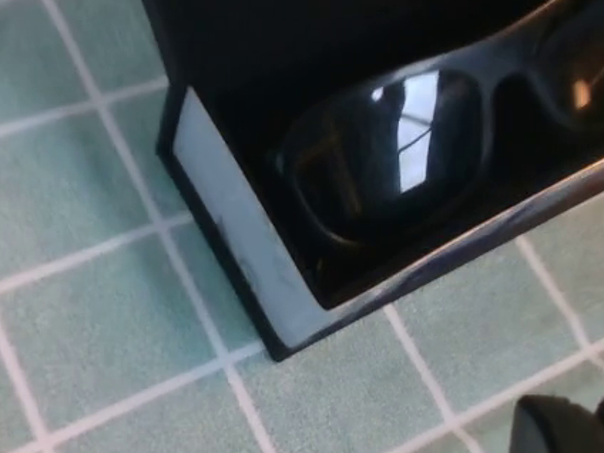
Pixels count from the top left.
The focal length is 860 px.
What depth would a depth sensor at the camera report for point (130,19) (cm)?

25.3 cm

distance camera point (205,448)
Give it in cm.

20.7 cm

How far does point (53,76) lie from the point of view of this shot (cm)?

23.9 cm

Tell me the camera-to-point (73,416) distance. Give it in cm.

20.2 cm

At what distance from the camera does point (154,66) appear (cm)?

24.9 cm

